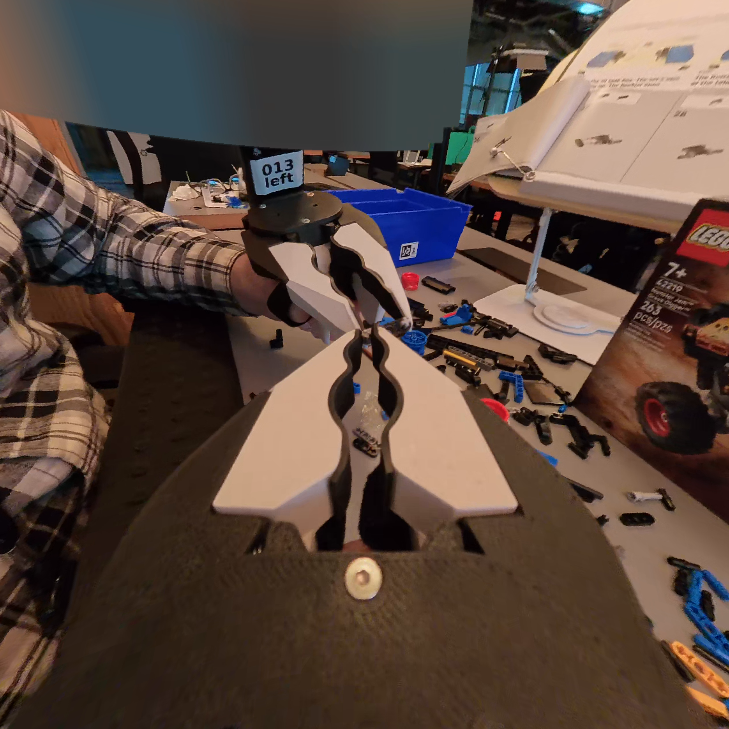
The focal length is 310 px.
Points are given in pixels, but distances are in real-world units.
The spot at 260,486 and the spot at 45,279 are 40.7 cm apart.
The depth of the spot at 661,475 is 25.5 cm.
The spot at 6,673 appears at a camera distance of 15.4 cm.
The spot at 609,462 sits 26.4 cm from the camera.
